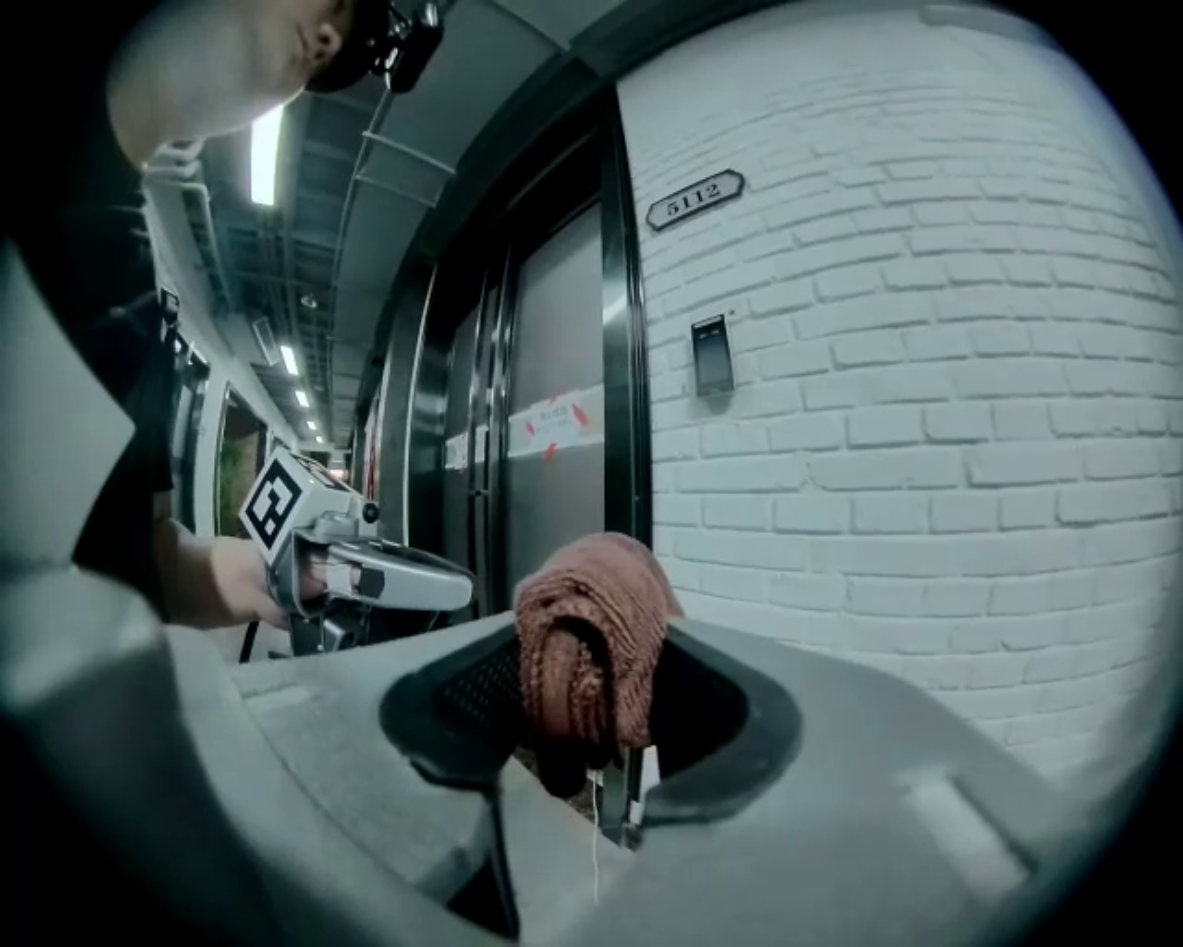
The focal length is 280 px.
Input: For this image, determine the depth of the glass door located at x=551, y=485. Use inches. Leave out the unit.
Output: 42.5
